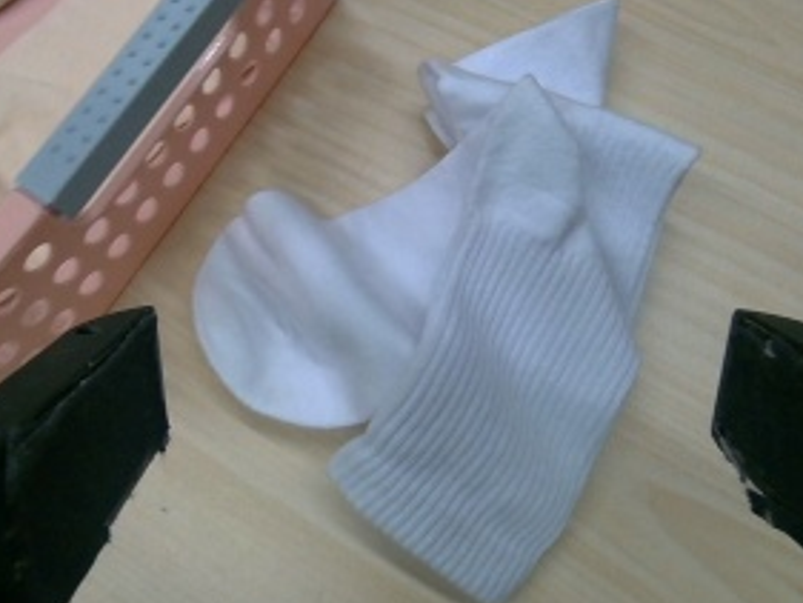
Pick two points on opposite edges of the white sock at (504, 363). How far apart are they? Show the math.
Real size ≈ 13.8 cm
Edge pixels: (425, 561), (601, 127)
Apparent size = √((601 - 425)² + (561 - 127)²) = 468 px
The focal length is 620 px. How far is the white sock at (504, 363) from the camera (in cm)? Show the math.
Depth = focal length · real size / apparent size = 620 · 13.8 / 468 = 18.3 cm
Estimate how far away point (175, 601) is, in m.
0.199
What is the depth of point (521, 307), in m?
0.184
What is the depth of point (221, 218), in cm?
22.9
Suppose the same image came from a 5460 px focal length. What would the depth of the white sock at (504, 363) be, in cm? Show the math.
Depth = focal length · real size / apparent size = 5460 · 13.8 / 468 = 161.0 cm
